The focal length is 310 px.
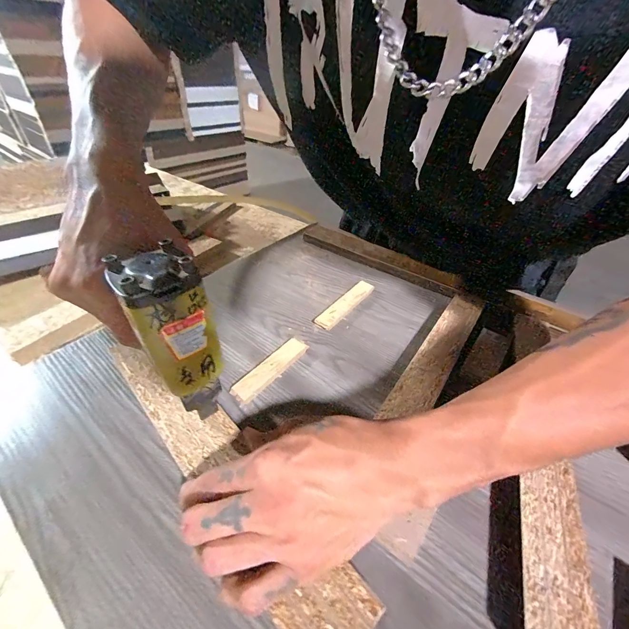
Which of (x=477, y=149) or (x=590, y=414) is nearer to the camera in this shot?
(x=590, y=414)

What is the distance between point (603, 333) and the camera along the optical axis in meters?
0.187

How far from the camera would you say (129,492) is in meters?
0.235

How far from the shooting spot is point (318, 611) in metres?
0.173

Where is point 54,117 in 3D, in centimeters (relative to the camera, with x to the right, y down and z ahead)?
(-98.6, -74.7, 118.4)

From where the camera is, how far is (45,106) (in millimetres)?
1160

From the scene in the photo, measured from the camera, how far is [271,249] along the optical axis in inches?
20.72

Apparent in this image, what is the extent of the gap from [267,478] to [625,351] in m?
0.212

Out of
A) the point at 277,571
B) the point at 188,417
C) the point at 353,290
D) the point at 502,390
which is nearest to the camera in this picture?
the point at 277,571

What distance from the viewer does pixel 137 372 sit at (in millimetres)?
295

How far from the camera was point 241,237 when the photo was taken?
0.596m

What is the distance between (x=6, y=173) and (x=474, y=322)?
0.710 meters

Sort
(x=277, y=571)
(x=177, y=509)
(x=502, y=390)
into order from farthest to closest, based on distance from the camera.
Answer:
(x=177, y=509), (x=502, y=390), (x=277, y=571)

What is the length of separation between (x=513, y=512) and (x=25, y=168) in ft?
2.470

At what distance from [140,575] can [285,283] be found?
34.2 cm

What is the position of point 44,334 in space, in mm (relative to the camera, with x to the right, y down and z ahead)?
(-304, 23, 352)

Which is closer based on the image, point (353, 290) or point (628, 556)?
point (628, 556)

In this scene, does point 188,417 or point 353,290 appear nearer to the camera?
point 188,417

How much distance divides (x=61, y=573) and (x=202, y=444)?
0.106 m

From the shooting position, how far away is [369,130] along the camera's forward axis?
0.770 ft

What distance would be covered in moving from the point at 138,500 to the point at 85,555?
0.039 m

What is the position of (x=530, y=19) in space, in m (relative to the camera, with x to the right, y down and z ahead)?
(0.083, -0.113, 0.120)

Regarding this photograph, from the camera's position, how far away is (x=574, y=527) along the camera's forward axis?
8.07 inches
